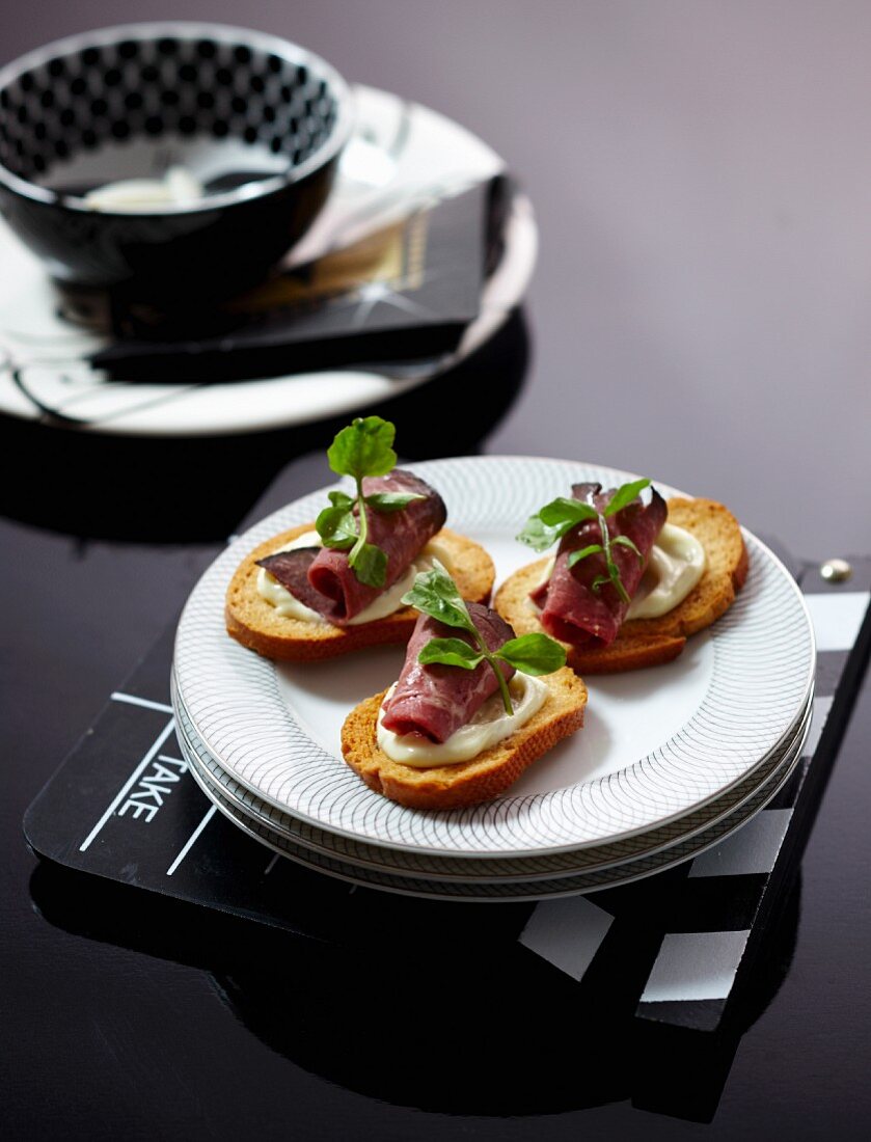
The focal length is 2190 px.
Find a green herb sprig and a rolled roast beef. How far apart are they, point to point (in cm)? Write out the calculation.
Green herb sprig: pixel (342, 515), depth: about 59.5 cm
Rolled roast beef: pixel (384, 529), depth: about 59.1 cm
Offset across the image: about 1.2 cm
Depth offset = 59.5 - 59.1 = 0.4 cm
Total distance = sqrt(offset across the image^2 + depth offset^2) = sqrt(1.2^2 + 0.4^2) = 1.3 cm
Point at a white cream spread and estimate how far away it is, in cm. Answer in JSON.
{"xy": [364, 616], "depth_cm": 58.8}
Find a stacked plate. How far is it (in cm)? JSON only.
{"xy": [570, 799], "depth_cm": 53.7}
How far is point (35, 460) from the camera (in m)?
0.728
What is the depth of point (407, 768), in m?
0.541
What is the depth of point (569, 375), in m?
0.770
